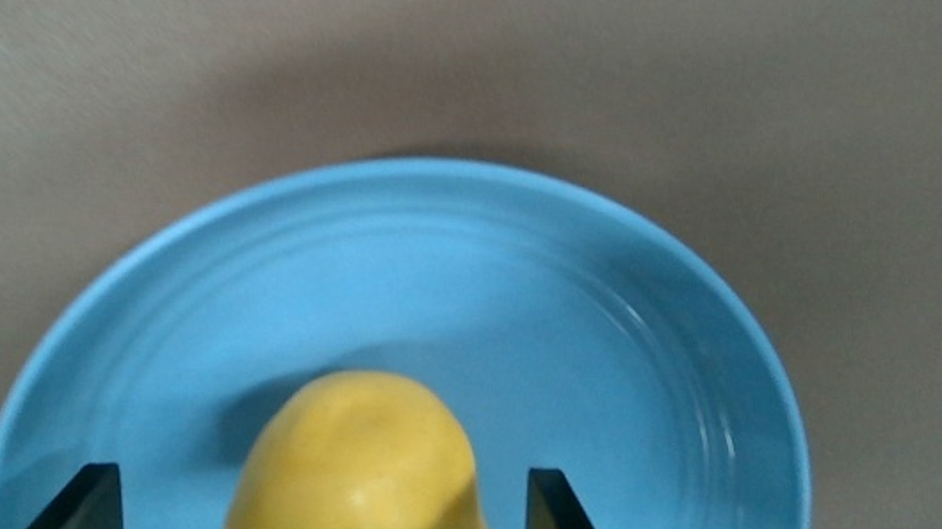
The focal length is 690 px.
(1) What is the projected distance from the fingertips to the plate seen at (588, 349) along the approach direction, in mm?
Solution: 14mm.
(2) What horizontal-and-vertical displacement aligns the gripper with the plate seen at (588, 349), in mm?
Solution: 65mm right; 28mm up.
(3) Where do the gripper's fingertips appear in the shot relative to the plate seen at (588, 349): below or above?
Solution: Below.
